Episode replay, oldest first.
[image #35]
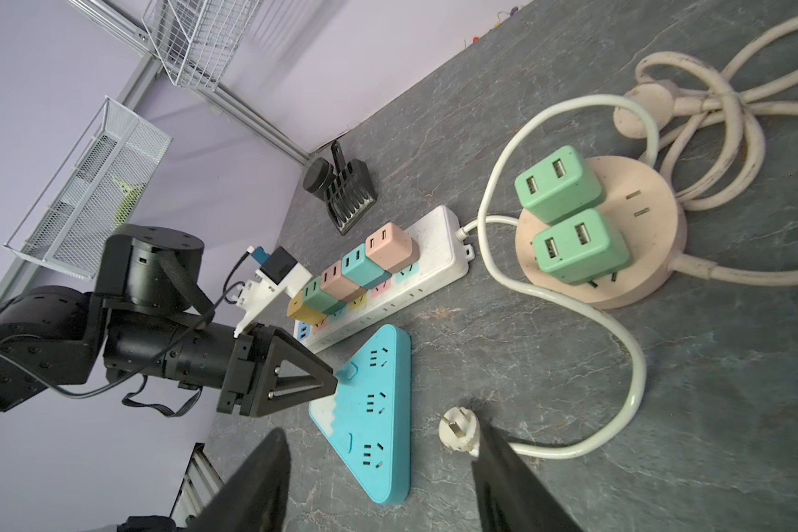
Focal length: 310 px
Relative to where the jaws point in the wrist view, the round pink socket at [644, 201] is 36 millimeters up.
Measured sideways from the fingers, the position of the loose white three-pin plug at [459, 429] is 60 millimeters to the right.
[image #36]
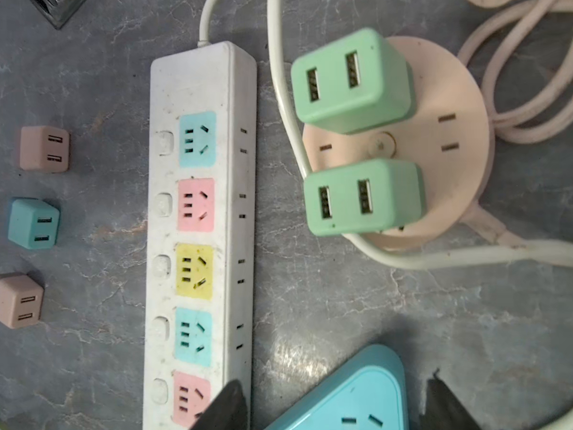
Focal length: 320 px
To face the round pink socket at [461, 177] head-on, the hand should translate 60 millimeters to the right and 38 millimeters up.
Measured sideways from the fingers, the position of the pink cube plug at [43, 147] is 279 millimeters to the left.
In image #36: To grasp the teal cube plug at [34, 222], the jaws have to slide left.
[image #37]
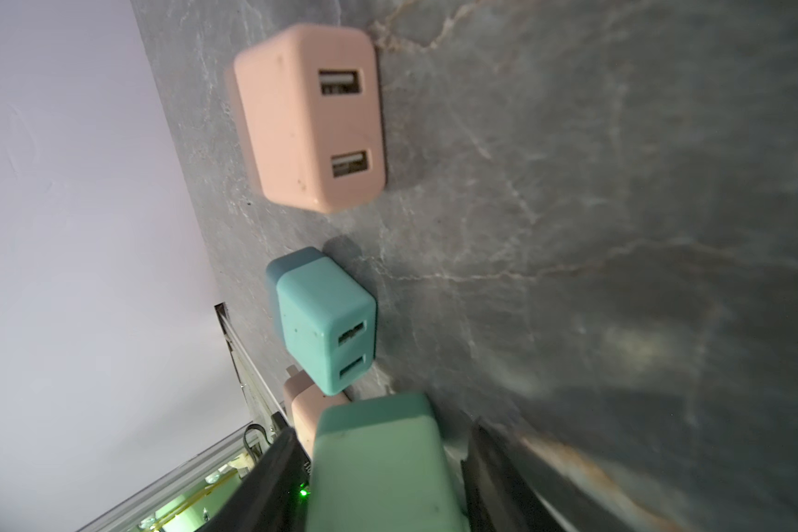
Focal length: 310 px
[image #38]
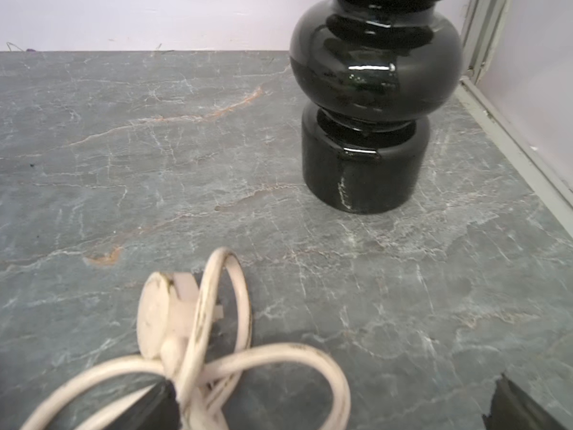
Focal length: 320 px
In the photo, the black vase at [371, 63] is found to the right of the gripper.
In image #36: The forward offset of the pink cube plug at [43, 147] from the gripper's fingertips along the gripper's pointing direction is 242 millimeters.
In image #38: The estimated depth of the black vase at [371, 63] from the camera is 166 millimeters.
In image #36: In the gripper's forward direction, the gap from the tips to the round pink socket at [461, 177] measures 80 millimeters.
